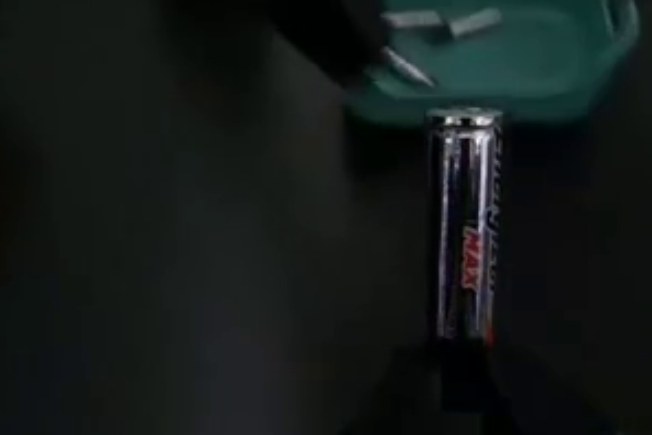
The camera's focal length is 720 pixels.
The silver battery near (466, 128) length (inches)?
1.3

